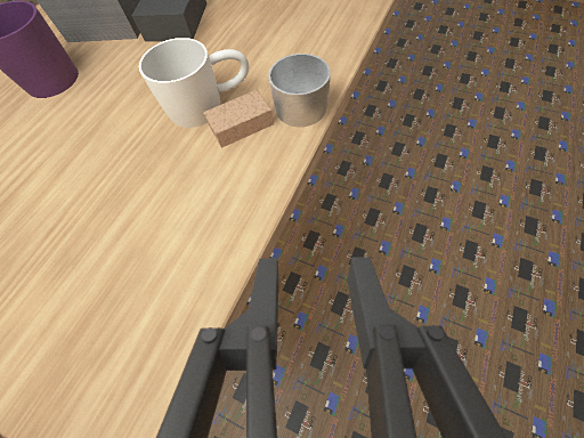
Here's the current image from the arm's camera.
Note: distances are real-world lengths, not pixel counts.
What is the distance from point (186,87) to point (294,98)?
115mm
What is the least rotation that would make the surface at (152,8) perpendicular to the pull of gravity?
1 degree
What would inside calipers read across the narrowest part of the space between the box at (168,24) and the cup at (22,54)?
100mm
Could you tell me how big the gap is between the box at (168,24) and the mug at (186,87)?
106mm
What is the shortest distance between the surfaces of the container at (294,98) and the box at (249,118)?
8mm
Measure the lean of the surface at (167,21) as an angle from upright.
1 degree
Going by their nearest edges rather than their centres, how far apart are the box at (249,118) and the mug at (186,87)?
6mm
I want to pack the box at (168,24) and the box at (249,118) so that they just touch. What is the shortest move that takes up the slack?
176mm
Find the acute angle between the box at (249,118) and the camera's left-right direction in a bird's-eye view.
28 degrees
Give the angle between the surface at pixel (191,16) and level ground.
89 degrees
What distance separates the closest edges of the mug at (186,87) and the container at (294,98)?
36mm
